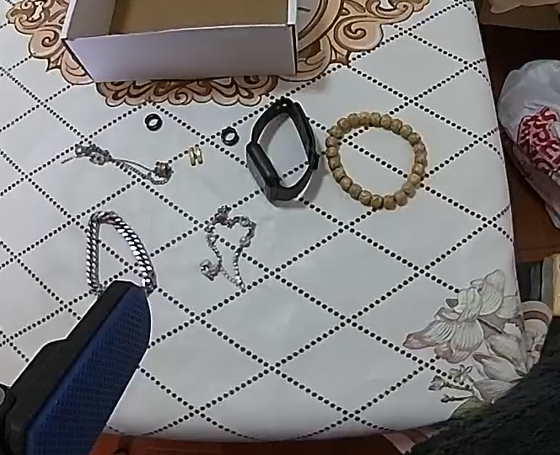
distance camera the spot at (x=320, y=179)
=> Maybe 38.9 cm.
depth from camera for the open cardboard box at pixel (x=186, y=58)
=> 38.3 cm, roughly.
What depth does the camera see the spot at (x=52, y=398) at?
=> About 7.9 cm from the camera.
